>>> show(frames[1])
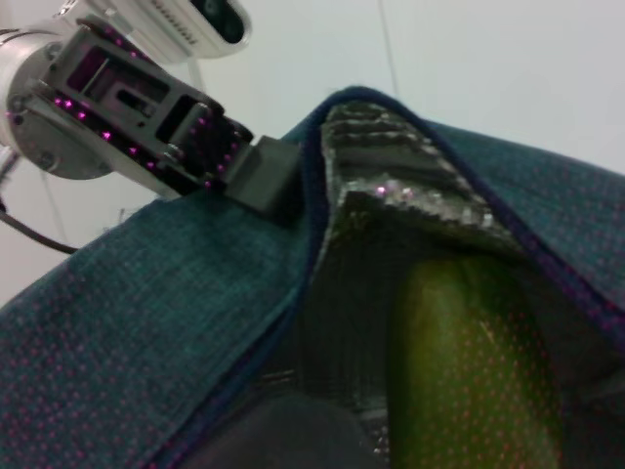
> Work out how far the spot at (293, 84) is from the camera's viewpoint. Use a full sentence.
From where the picture was taken, the spot at (293, 84) is about 84.6 centimeters away.
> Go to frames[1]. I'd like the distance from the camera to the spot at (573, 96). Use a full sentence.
The camera is separated from the spot at (573, 96) by 42.2 centimeters.
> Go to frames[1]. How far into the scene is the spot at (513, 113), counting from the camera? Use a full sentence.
The spot at (513, 113) appears at a camera distance of 48.1 centimeters.
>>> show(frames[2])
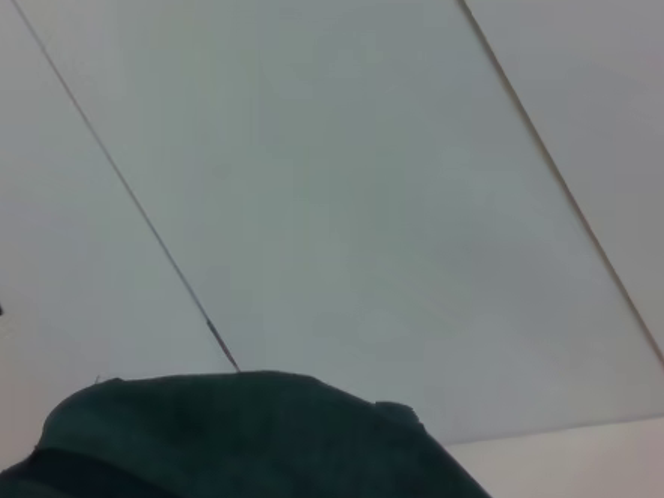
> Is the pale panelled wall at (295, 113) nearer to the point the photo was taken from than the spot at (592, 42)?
No.
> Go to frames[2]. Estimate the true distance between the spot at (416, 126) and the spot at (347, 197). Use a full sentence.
Between the spot at (416, 126) and the spot at (347, 197), the distance is 8.7 centimeters.
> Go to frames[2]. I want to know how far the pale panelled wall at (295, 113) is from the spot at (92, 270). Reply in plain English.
Straight-line distance, the pale panelled wall at (295, 113) to the spot at (92, 270): 36.9 centimeters.
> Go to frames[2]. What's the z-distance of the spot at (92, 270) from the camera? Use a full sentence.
Looking through the camera, the spot at (92, 270) is about 88.4 centimeters away.
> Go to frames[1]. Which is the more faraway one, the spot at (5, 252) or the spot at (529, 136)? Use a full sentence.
Of the spot at (5, 252) and the spot at (529, 136), the one sitting further away is the spot at (5, 252).
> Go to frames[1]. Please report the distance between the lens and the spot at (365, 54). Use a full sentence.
Looking through the camera, the spot at (365, 54) is about 65.2 centimeters away.
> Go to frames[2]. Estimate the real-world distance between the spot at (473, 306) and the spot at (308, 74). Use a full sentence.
The estimated distance from the spot at (308, 74) to the spot at (473, 306) is 18.1 centimeters.
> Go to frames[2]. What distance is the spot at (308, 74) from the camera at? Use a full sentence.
The distance between the lens and the spot at (308, 74) is 57.7 centimeters.
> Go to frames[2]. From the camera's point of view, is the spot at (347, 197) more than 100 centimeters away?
No.
